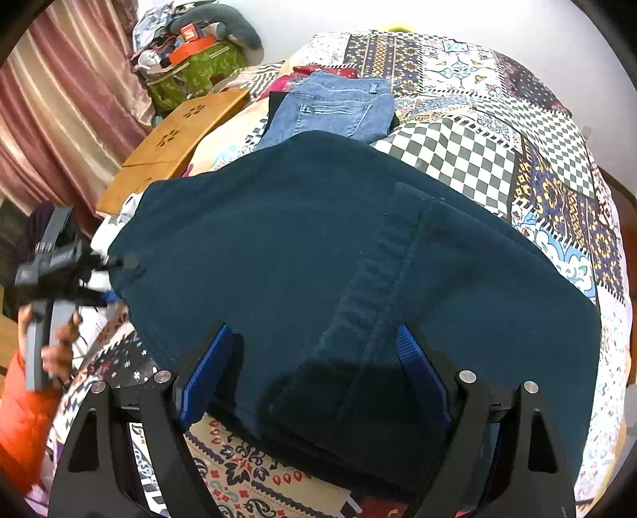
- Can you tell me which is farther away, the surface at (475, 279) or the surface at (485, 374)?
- The surface at (475, 279)
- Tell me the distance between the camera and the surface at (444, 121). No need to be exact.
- 21 cm
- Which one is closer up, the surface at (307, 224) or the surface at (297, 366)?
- The surface at (297, 366)
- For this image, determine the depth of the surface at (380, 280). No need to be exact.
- 13 cm
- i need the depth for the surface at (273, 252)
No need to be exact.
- 16 cm
